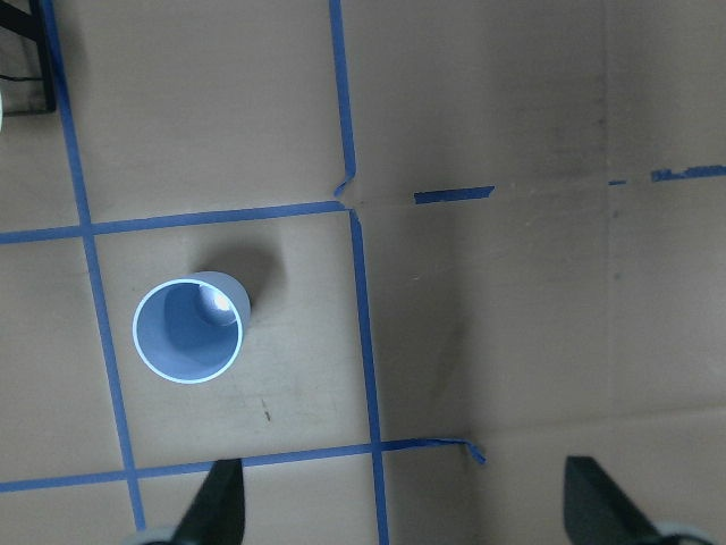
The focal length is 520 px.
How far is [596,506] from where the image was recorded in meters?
0.125

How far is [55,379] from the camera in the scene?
49.1 centimetres

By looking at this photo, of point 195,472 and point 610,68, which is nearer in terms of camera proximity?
point 610,68

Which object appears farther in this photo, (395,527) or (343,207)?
(395,527)

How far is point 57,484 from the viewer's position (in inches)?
20.00

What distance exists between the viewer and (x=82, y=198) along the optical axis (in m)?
0.464

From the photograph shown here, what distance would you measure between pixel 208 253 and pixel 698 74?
1.561ft

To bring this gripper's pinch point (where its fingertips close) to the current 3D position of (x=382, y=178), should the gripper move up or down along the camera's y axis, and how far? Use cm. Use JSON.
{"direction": "up", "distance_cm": 14.3}

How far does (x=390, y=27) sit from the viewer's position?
0.455m

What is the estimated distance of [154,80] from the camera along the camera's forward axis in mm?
452

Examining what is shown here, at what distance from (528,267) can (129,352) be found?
15.07 inches

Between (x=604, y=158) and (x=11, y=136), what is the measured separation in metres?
0.527

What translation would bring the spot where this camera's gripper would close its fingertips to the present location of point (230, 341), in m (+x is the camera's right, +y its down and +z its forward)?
(-0.133, 0.003, 0.304)

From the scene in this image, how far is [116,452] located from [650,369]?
1.739ft

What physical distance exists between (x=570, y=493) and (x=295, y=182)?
379mm

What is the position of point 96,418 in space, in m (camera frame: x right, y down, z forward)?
(-0.258, 0.140, 0.499)

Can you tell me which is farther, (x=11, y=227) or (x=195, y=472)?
(x=195, y=472)

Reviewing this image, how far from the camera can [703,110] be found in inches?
18.95

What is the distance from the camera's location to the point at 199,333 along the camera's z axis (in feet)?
1.552

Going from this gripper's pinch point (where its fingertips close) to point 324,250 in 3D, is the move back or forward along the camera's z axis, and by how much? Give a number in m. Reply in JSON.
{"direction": "forward", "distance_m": 0.324}

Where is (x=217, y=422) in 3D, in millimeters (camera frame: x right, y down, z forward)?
(-146, 146, 507)

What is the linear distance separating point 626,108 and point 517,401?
0.293 m

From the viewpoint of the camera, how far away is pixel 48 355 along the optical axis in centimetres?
48.6

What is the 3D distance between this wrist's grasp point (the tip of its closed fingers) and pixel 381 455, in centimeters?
38.2

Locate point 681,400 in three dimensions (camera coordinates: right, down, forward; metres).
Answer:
(0.316, 0.130, 0.529)
